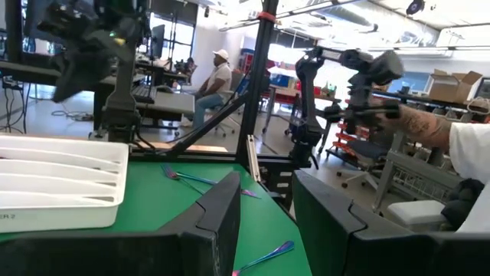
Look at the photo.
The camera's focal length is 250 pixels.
Q: Please report the left/right offset of the spoon at [286, 248] from the gripper. Reply in plain English.
A: Just about 0.059 m to the right.
Q: If we only count the gripper's forward direction, how far is the spoon at [286, 248] from the fingertips? Reply in plain English.
A: Still 0.250 m.
Q: vertical distance from gripper axis to the spoon at [286, 248] (tool frame)? Reply in plain English.
A: Shift 0.272 m down to line up.
